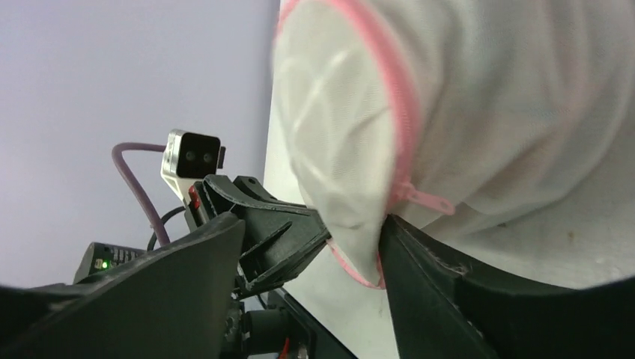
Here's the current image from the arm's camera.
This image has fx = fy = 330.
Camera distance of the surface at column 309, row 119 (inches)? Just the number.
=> 5.0
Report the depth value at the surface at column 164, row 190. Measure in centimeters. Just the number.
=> 71.3
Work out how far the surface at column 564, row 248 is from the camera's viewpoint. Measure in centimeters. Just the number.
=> 16.8
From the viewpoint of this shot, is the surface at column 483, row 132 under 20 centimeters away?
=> yes
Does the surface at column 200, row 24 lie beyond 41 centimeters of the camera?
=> yes
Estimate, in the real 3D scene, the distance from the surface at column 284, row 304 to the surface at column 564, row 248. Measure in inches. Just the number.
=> 17.2
